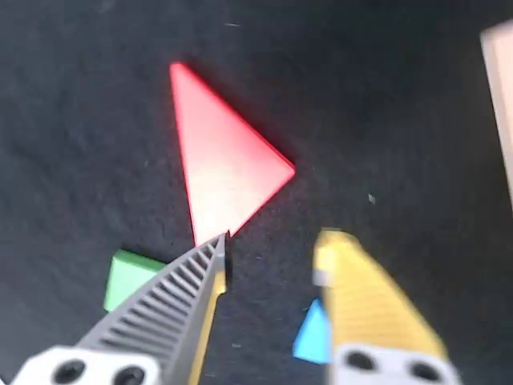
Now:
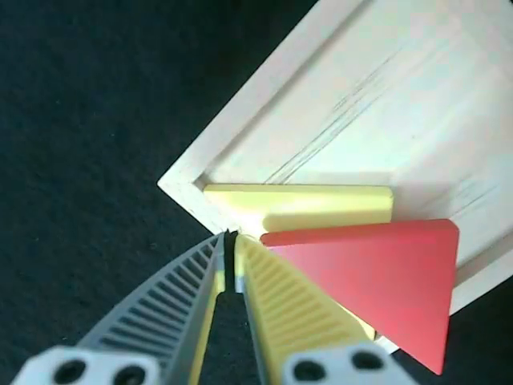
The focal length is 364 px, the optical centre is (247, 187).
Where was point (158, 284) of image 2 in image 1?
on the gripper
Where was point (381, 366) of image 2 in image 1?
on the gripper
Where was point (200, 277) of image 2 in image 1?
on the gripper
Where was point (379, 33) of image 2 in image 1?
out of view
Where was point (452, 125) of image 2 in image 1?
out of view
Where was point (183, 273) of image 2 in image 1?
on the gripper
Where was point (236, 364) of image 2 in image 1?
[418, 243]
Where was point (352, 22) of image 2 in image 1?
out of view
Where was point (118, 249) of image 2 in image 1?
[395, 73]
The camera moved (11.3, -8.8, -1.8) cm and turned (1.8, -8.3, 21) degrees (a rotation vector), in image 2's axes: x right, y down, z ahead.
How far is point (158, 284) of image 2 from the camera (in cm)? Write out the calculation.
Same point in image 1: it moves with the camera, so can't triangulate
Depth by eye ≈ 10.0 cm
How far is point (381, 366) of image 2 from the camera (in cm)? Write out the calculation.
Same point in image 1: it moves with the camera, so can't triangulate
Depth by eye ≈ 7.2 cm
